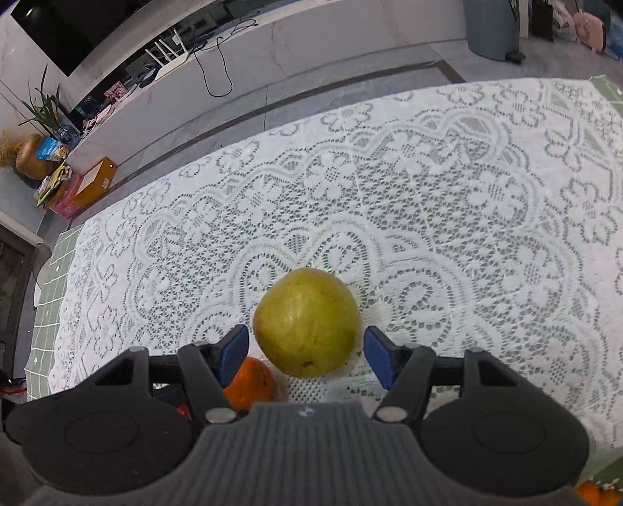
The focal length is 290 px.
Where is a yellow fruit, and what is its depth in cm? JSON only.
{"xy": [306, 320], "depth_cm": 15.2}
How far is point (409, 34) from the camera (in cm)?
95.7
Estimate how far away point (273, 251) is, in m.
0.25
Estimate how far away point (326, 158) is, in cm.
27.9
